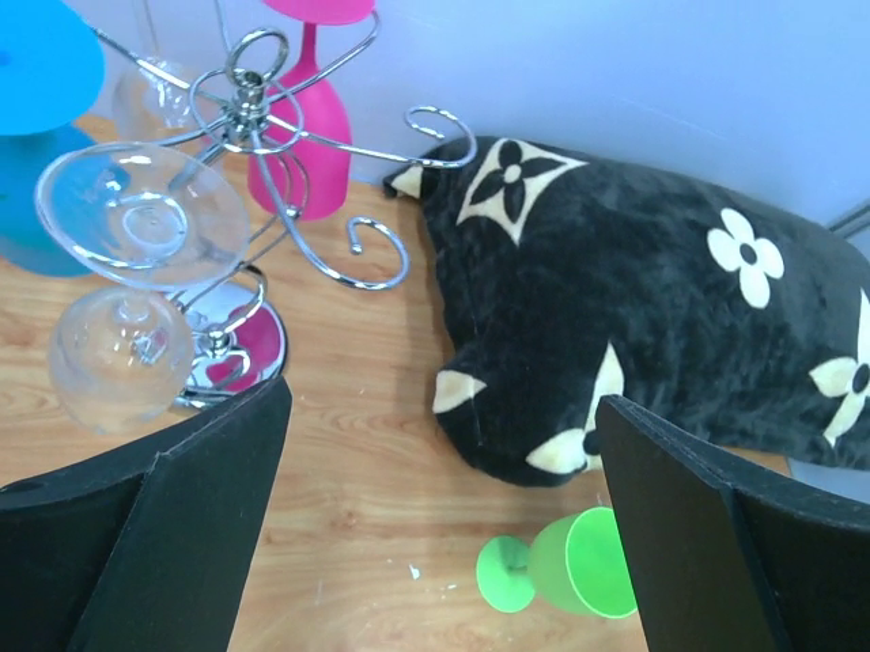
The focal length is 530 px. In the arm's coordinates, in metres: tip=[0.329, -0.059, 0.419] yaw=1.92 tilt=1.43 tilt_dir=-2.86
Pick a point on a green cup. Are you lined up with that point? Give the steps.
Green cup: at (587, 573)
Where the gripper would land if lowered straight down: (263, 565)
Error right in the image ~ 0.272 m
Error up in the image ~ 0.001 m
Image right, in the arm's axes = (cos(yaw), sin(yaw)) = (cos(1.92), sin(1.92)) = (-0.342, 0.940)
Image up, in the arm's axes = (-sin(yaw), cos(yaw)) = (-0.940, -0.342)
Move = error right * image right + error up * image up = 0.272 * (-0.342, 0.940) + 0.001 * (-0.940, -0.342) = (-0.094, 0.255) m
Target = tip + move = (0.329, -0.059) + (-0.094, 0.255) = (0.235, 0.196) m
Length of the move = sqrt((-0.094)**2 + 0.255**2) = 0.272 m
Lined up (within 0.02 m)? 0.272 >= 0.02, so no
